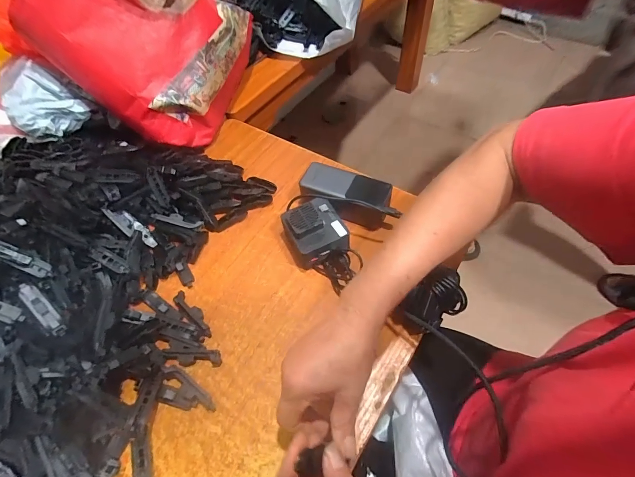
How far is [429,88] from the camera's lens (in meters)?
1.604

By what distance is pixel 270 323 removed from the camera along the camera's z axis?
43.2 centimetres

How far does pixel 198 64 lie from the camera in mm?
546

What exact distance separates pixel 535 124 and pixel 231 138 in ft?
1.662

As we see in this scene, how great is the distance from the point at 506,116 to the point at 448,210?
1.653 metres

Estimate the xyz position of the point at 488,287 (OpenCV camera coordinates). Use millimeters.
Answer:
(530, 151, 1052)

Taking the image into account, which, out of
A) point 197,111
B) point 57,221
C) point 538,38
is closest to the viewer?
point 57,221

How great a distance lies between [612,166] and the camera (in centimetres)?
23.2

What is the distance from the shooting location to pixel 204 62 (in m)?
0.554

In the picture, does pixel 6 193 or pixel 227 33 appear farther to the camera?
pixel 227 33

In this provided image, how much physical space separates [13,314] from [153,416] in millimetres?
191

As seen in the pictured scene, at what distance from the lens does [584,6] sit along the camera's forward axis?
1.837ft

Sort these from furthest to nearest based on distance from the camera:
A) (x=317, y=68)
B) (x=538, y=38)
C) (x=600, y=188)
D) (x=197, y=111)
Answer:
(x=538, y=38)
(x=317, y=68)
(x=197, y=111)
(x=600, y=188)

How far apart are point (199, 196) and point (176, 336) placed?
0.215 meters

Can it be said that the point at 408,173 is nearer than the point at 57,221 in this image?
No

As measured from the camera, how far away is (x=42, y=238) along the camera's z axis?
17.28 inches

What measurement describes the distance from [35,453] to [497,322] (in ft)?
3.385

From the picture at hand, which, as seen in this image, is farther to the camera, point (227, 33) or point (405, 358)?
point (227, 33)

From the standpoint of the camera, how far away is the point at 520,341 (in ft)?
3.132

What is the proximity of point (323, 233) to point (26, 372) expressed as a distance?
35.8 cm

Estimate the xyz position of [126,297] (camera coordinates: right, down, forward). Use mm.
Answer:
(-253, 78, 449)

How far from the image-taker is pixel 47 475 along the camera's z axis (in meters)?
0.337

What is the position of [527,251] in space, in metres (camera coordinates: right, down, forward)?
(0.693, 0.041, 1.122)
